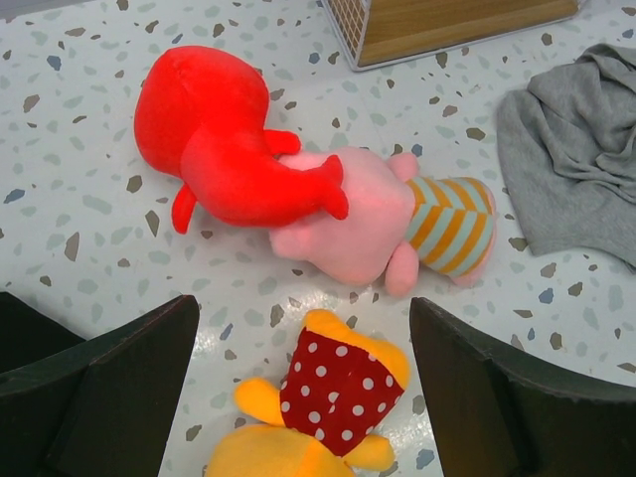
Straight-line distance, gripper fingertips to the pink toy? Use metres. Leave out the unit. Answer: 0.181
